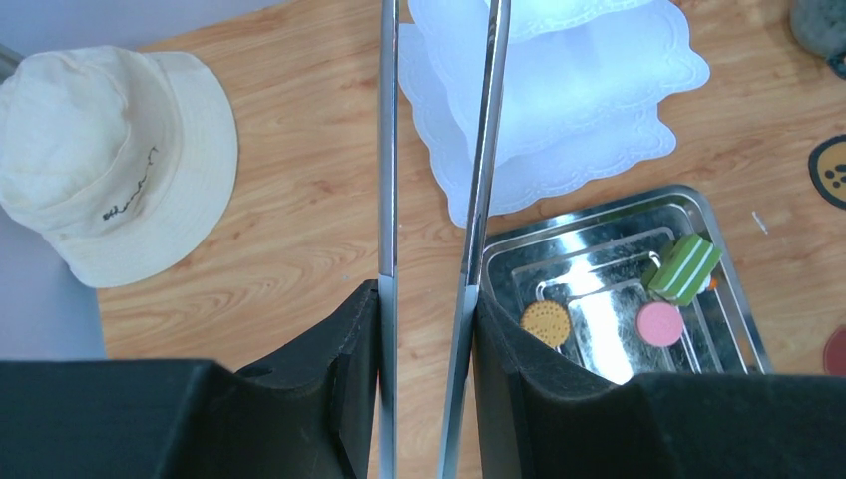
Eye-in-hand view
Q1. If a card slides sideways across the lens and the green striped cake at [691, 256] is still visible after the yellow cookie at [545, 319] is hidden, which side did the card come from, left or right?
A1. left

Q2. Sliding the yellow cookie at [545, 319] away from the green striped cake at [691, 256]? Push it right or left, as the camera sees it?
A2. left

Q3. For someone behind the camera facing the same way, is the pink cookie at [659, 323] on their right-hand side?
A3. yes

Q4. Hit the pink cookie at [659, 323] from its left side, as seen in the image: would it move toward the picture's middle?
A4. no

